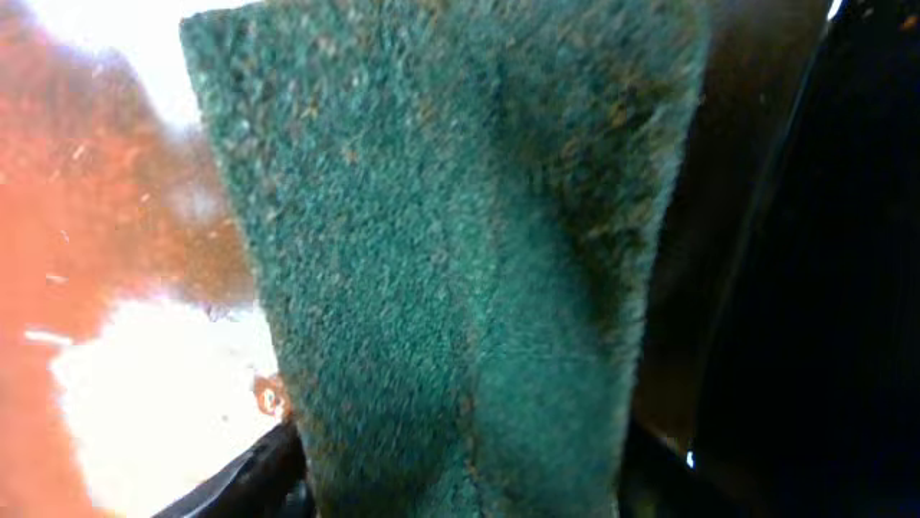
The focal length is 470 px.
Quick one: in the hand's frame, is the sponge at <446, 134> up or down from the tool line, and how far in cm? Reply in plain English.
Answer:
The sponge at <446, 134> is 6.1 cm up.
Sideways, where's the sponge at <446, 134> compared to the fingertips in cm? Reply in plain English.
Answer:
Approximately 0.1 cm to the left.
